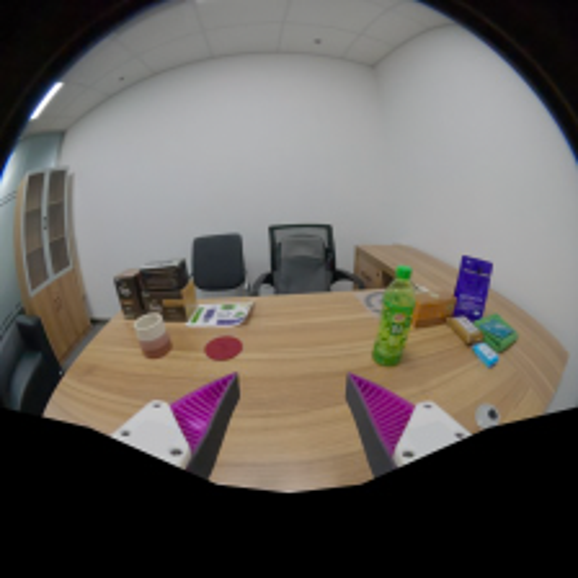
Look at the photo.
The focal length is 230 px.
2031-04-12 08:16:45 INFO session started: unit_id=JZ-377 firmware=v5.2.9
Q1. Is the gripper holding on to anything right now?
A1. No, its jaws are open and empty.

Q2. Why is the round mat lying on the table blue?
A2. It's actually dark red.

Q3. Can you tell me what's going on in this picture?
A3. A two-jawed gripper with purple ridged pads is open over a wooden table holding a green bottle, a cup, boxes and small packages, with office chairs behind it.

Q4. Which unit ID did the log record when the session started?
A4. The log recorded unit ID JZ-377.

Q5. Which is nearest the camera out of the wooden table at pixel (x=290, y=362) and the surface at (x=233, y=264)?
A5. wooden table at pixel (x=290, y=362)

